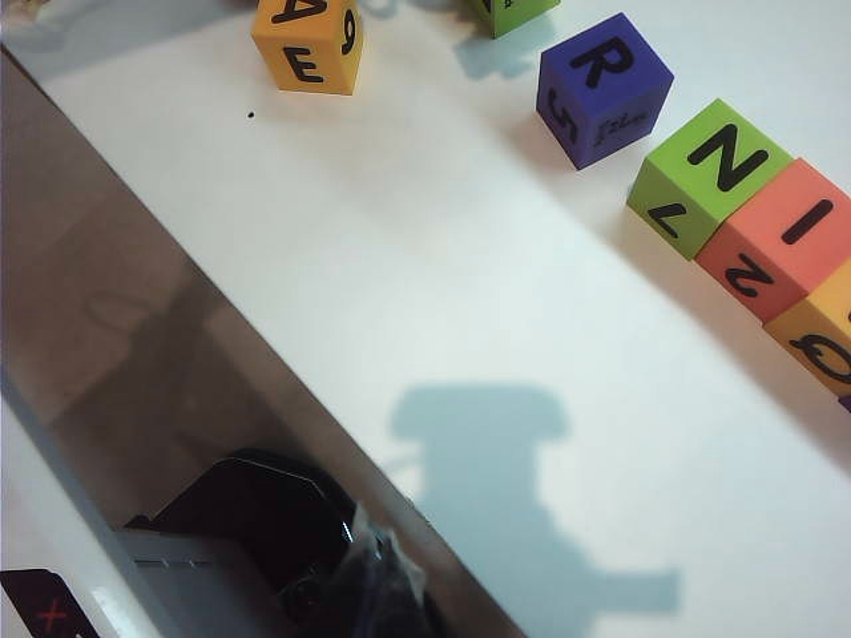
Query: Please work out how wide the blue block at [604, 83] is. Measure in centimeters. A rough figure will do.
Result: 7cm
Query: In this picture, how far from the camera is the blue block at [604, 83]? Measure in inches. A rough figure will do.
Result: 13in
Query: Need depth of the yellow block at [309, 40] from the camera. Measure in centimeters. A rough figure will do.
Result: 36cm
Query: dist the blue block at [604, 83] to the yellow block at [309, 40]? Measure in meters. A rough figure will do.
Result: 0.17m
